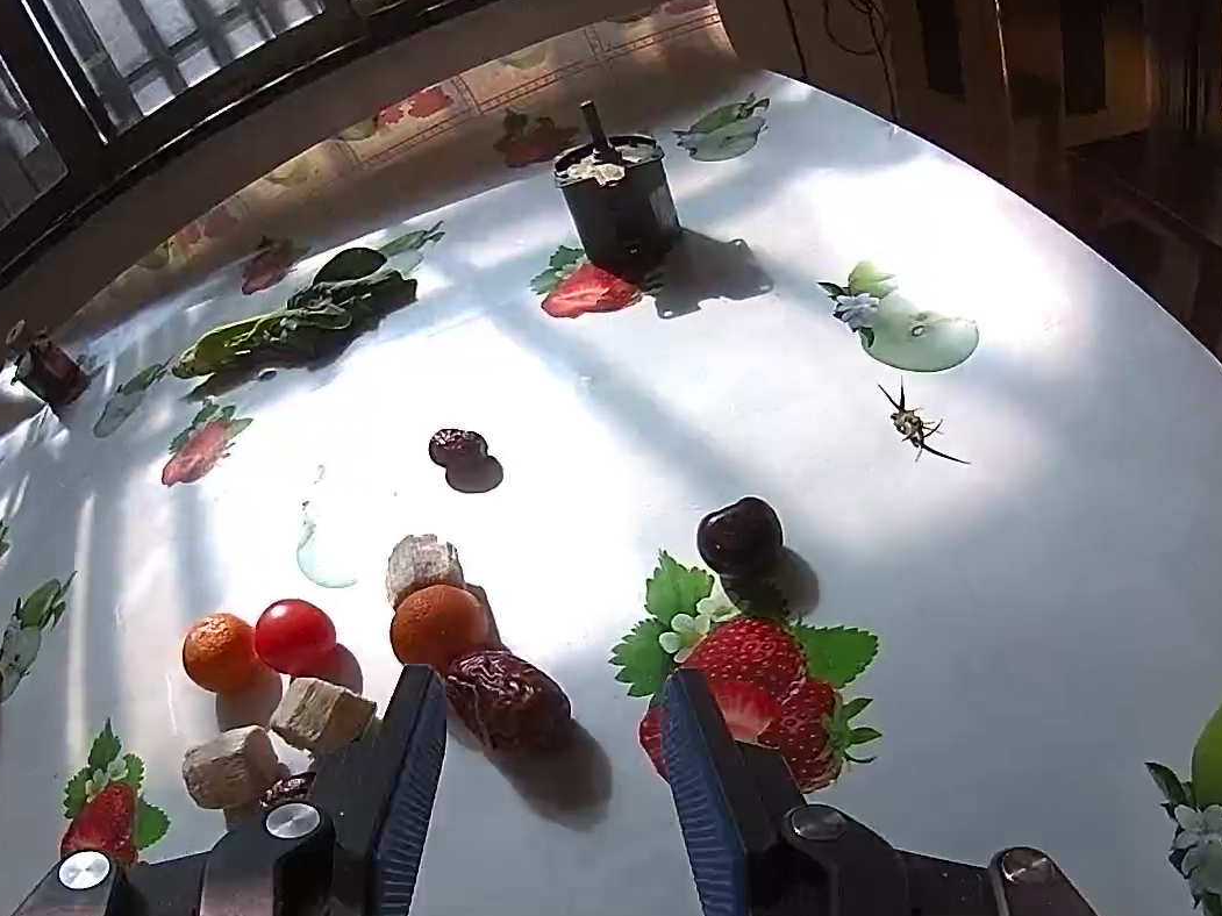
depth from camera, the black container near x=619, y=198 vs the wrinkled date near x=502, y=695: farther
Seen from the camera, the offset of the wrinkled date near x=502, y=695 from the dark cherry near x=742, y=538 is 7 cm left, 4 cm down and 1 cm back.
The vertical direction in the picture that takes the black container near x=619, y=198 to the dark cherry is down.
